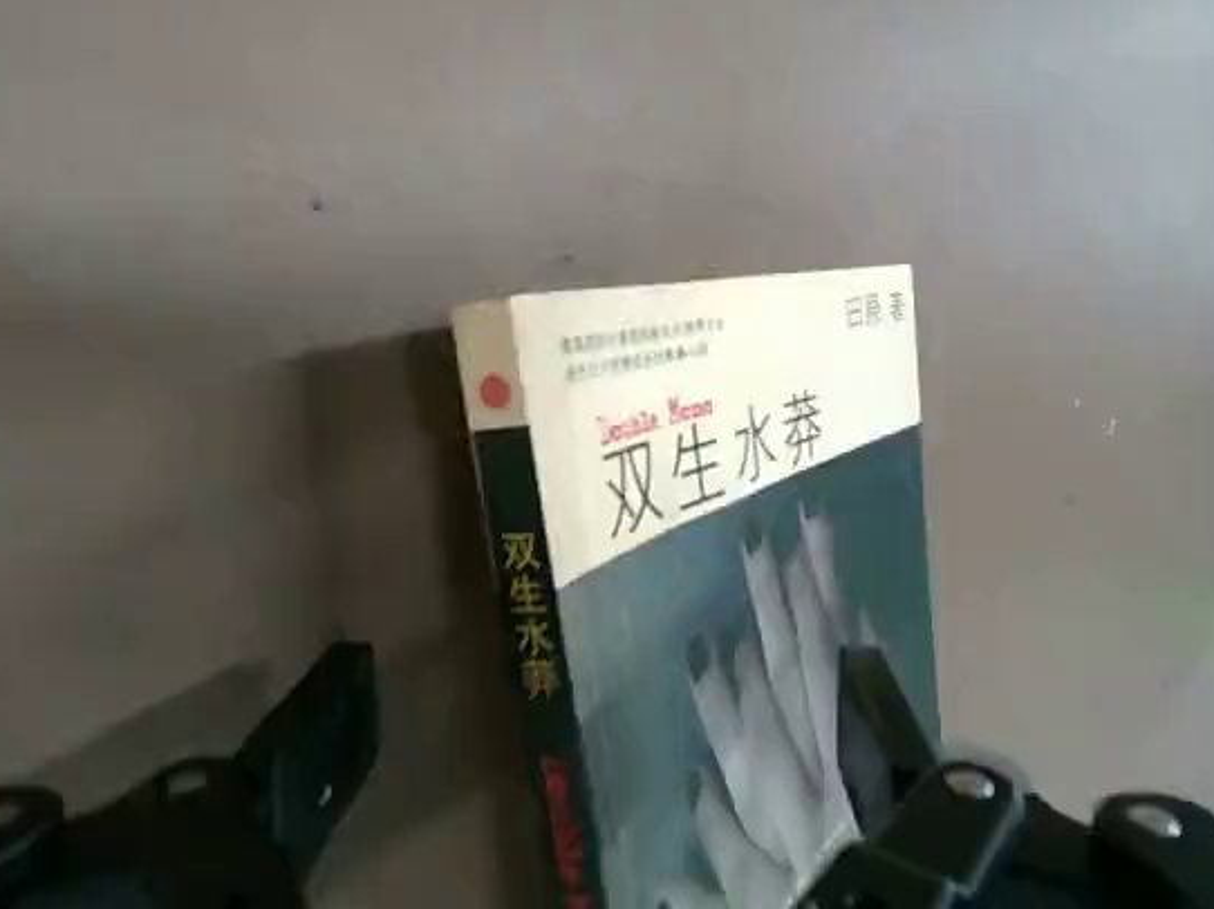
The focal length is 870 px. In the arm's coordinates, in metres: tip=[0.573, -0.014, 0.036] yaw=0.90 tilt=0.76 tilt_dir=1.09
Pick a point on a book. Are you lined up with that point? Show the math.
Book: pixel (711, 507)
Going straight down, the gripper lands at: (610, 665)
Error right in the image ≈ 0.036 m
Error up in the image ≈ 0.024 m
Image right, in the arm's axes = (cos(yaw), sin(yaw)) = (cos(0.90), sin(0.90)) = (0.622, 0.783)
Image up, in the arm's axes = (-sin(yaw), cos(yaw)) = (-0.783, 0.622)
Move = error right · image right + error up · image up = 0.036 · (0.622, 0.783) + 0.024 · (-0.783, 0.622) = (0.004, 0.043) m
Target = tip + move = (0.573, -0.014) + (0.004, 0.043) = (0.577, 0.029) m
Length of the move = √(0.004² + 0.043²) = 0.043 m
Lined up (within 0.02 m)? 0.043 ≥ 0.02, so no
